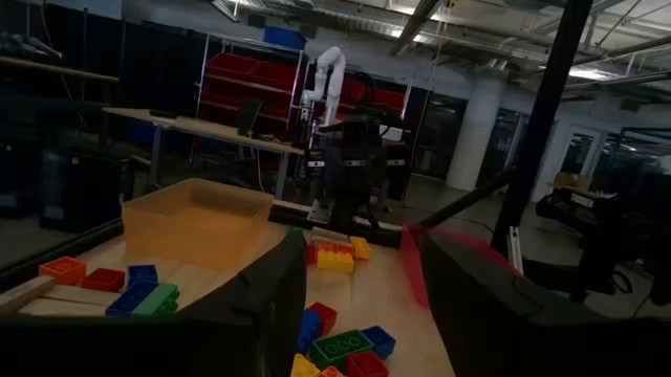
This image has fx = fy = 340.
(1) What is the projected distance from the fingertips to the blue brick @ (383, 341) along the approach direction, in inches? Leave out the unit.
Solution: 8.3
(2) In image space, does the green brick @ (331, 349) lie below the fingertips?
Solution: yes
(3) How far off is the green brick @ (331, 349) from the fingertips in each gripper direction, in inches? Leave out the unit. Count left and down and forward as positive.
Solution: 0.7, 8.9, 7.3
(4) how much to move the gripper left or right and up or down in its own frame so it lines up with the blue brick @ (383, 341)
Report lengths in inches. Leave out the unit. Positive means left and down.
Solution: -1.6, 9.5
